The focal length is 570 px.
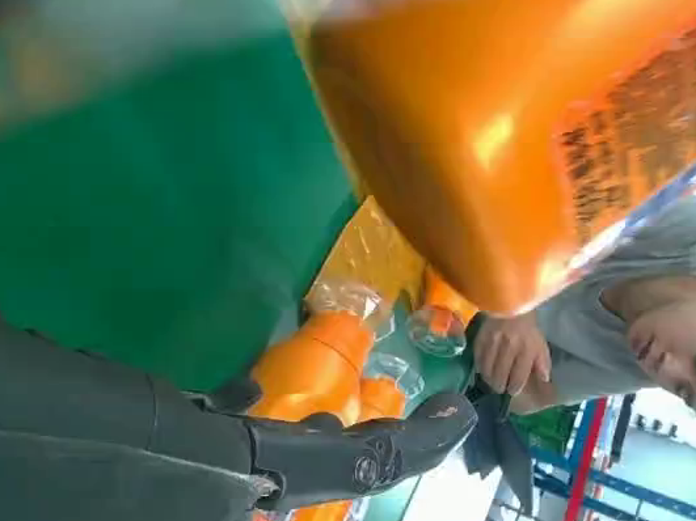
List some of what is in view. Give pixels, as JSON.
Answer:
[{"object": "person", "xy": [666, 335]}, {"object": "orange bottle", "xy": [549, 110]}, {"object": "green table", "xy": [143, 217]}, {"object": "yellow sheet", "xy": [372, 249]}]

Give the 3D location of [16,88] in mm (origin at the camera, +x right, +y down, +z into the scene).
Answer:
(-131, -68, 219)

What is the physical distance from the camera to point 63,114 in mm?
238

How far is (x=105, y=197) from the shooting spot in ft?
0.864

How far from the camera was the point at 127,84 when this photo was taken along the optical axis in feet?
0.858

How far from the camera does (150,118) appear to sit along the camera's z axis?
0.276 metres

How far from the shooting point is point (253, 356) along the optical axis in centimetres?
39.3

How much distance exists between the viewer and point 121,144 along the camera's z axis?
0.869 feet

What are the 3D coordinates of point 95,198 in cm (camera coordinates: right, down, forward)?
(-11.7, -2.9, 25.9)

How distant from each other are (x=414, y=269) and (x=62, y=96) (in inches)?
15.76

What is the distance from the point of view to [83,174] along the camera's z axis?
251mm

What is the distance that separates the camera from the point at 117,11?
25.0 cm
